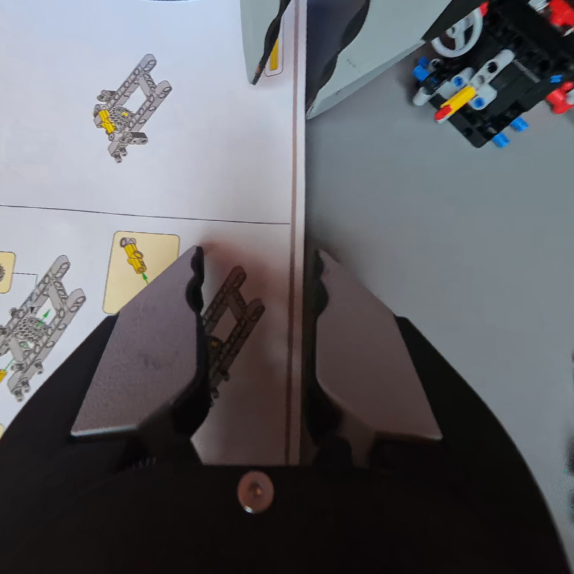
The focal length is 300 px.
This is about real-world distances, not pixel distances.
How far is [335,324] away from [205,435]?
0.091 meters

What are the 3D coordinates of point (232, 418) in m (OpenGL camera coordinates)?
(-0.026, -0.062, -0.143)

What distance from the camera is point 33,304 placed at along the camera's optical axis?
135 mm

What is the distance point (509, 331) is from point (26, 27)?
1.037ft

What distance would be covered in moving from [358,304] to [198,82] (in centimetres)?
15.8

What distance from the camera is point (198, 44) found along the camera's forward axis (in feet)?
0.560

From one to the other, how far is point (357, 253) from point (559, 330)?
0.384 feet

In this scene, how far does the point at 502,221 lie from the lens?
0.186 meters

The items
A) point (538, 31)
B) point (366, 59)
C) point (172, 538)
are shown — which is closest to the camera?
point (172, 538)

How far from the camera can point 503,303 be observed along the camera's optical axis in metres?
0.178

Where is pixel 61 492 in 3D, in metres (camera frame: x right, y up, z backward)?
(-0.040, -0.036, -0.050)

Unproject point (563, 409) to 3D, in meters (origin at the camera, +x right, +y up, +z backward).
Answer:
(0.141, -0.063, -0.173)

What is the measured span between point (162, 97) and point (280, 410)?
17.9 cm

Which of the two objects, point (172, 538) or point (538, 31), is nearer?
point (172, 538)

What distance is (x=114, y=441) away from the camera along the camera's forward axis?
0.059 m

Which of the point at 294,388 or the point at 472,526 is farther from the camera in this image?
the point at 294,388

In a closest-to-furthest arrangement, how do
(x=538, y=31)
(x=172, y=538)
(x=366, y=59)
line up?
1. (x=172, y=538)
2. (x=366, y=59)
3. (x=538, y=31)

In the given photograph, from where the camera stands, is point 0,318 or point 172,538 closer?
point 172,538

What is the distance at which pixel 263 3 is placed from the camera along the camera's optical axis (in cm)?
11.0

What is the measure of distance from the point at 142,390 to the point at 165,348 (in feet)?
0.043

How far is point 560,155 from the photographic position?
200 millimetres

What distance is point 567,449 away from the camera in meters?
0.170

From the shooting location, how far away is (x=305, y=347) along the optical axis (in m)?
0.157
